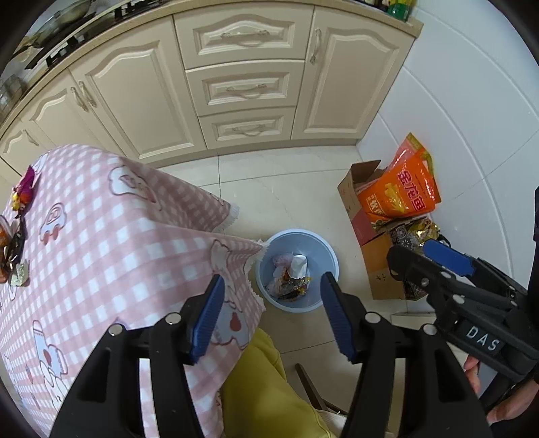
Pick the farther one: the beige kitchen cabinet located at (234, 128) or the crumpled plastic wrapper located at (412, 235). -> The beige kitchen cabinet is the farther one.
